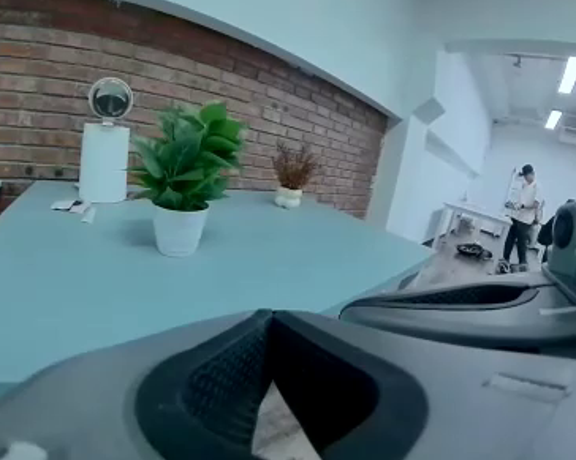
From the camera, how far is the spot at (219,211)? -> around 70.5 centimeters
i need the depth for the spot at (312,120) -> around 123.1 centimeters
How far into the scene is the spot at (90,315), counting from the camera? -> around 22.8 centimeters
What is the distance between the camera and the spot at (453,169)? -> around 327.0 centimeters
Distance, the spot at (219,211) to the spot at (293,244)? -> around 26.6 centimeters
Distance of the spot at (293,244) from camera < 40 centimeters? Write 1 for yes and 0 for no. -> 0
